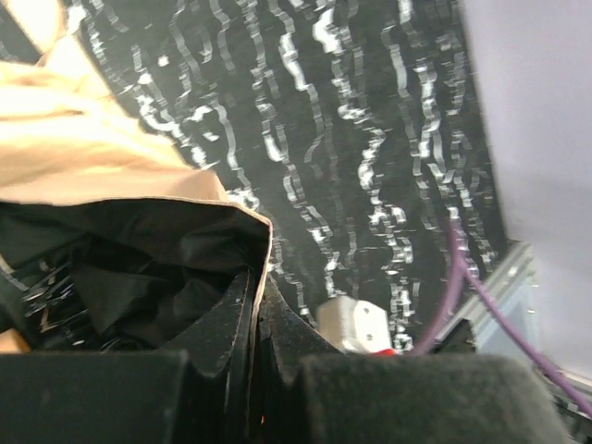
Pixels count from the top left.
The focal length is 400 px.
> Camera-to-spot at pixel column 44, row 303 range, in inches? Round it. Leave out the unit.
10
> Of the spot at pixel column 411, row 80 and the spot at pixel column 135, row 65, which one is farther from the camera?
spot at pixel column 411, row 80
> From where this photo was taken, how far away is the spot at pixel column 81, row 89, in inches? Round it. Leave out the unit.
10
> At what distance from the camera does the spot at pixel column 531, row 148 appear, in inches? Round it. Leave out the unit.
23
> Range to the spot at pixel column 289, row 63, in inches? Round it. Leave out the unit.
15
> please estimate depth for the spot at pixel column 528, row 295
Use inches. Round it. Leave out the unit.
29
> How far do you reckon the spot at pixel column 531, row 148 is from the spot at pixel column 411, row 80, in inches? Round it. Leave out the unit.
9
